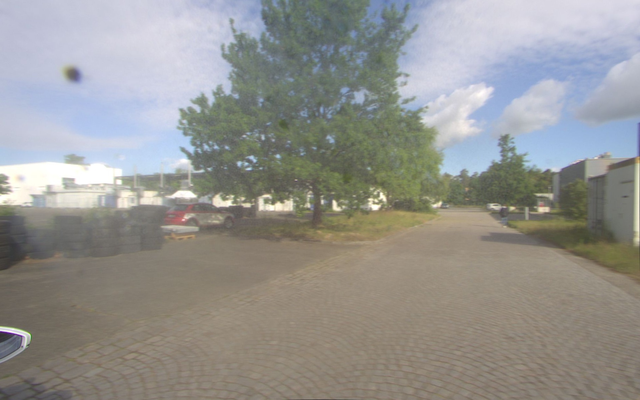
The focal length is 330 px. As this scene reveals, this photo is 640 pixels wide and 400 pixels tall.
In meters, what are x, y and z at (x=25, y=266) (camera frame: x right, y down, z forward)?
(-6.65, 1.31, 7.39)

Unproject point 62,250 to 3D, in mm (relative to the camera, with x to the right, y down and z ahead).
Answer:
(-6953, 1158, 8809)

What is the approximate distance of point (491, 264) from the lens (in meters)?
8.34

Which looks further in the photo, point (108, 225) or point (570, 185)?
point (570, 185)

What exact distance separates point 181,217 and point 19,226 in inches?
319

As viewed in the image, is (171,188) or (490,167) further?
(171,188)

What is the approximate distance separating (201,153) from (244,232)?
4.11 meters

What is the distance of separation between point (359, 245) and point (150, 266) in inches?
286

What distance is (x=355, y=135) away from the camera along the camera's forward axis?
12.5 meters

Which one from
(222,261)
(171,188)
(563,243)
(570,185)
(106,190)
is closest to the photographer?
(222,261)

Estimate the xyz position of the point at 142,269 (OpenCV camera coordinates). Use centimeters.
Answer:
(-398, 136, 733)

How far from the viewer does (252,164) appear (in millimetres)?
16336

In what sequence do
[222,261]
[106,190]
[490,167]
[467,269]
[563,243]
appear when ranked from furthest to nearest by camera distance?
[106,190] > [490,167] > [563,243] > [222,261] > [467,269]

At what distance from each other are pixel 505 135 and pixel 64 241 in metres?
66.5

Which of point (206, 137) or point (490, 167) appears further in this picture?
point (490, 167)

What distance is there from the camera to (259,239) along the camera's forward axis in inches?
533

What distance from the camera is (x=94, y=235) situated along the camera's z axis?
910 cm

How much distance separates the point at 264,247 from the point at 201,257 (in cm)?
242

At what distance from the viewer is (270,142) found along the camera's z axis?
14.2 metres

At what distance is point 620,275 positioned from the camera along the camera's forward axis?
23.4ft

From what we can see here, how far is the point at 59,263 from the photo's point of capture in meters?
7.81

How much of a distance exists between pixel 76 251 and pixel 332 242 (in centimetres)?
817

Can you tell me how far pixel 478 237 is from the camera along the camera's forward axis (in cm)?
1535
